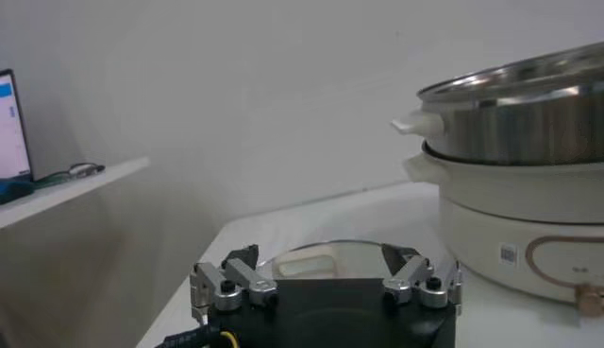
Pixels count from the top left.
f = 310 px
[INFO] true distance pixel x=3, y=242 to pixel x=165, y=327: 31.7 in
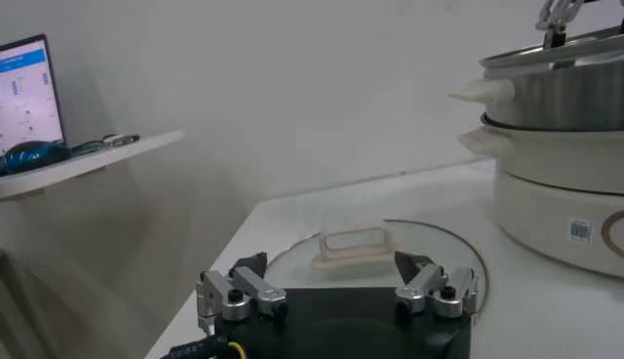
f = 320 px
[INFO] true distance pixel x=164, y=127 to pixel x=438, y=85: 25.1 in
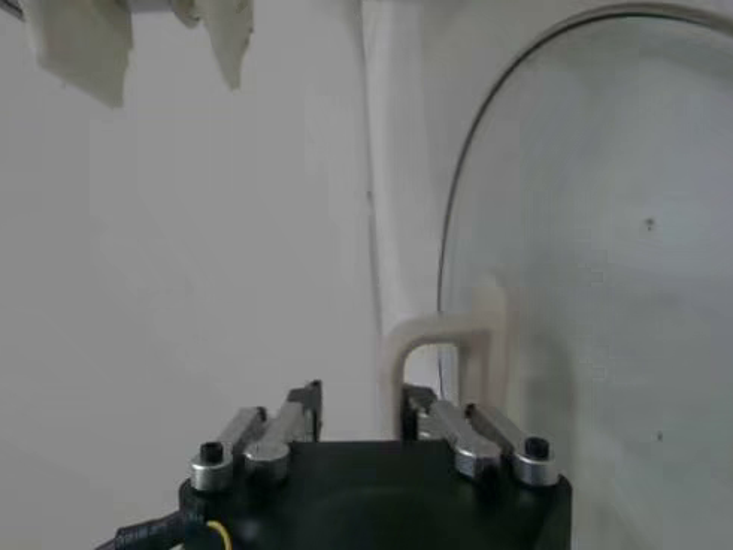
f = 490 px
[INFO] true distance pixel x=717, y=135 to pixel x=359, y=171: 17.2 in
